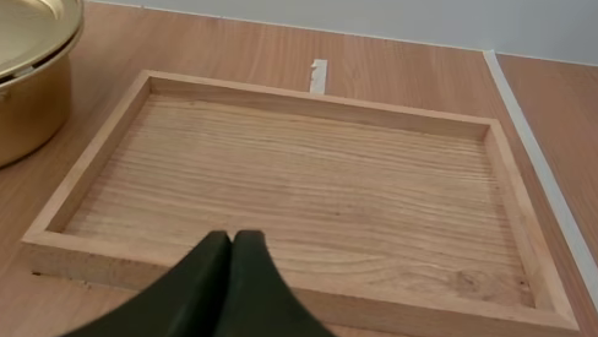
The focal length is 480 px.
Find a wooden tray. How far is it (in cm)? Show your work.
Position in the image: (396, 216)
Endpoints: (73, 168), (544, 241)
Size in the image = sqrt((544 - 73)^2 + (241 - 168)^2) = 477 px
True size ≈ 26.0 cm
Depth = focal length * true size / size in the image = 480 * 26.0 / 477 = 26.2 cm
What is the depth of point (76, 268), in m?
0.231
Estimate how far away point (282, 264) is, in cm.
24.4
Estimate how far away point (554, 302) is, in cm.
22.1
